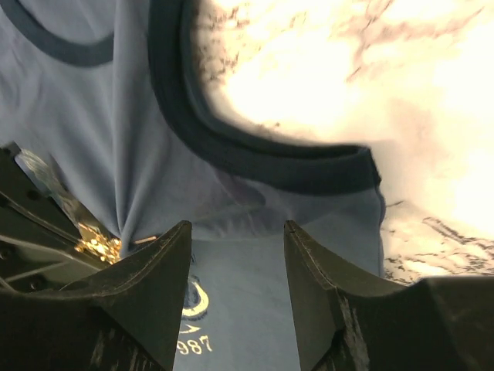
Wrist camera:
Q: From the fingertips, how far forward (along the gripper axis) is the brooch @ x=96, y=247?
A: 1.1 centimetres.
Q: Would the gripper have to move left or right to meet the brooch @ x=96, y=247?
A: Left.
